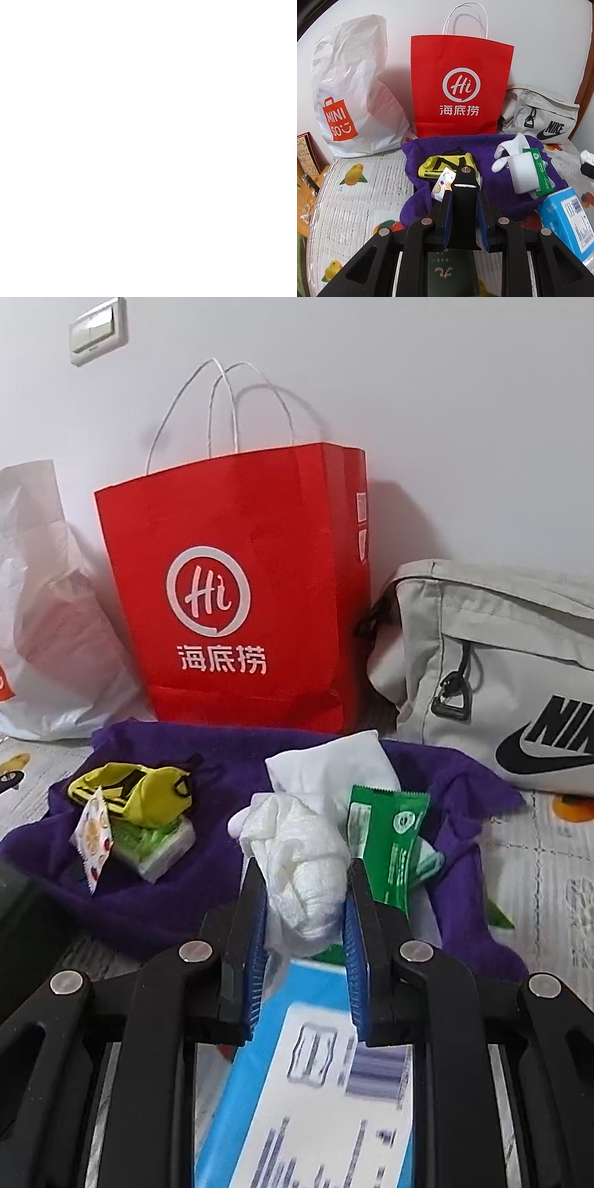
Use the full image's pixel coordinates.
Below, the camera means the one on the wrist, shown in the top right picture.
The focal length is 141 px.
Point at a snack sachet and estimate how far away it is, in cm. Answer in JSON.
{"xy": [442, 185], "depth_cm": 24.0}
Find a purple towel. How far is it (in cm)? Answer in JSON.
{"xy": [489, 180], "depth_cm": 30.0}
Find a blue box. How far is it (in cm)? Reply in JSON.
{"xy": [567, 224], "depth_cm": 17.9}
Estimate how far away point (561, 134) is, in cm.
41.4
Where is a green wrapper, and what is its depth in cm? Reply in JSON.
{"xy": [541, 173], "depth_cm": 30.1}
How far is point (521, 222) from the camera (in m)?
0.24
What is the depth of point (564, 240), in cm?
16.9
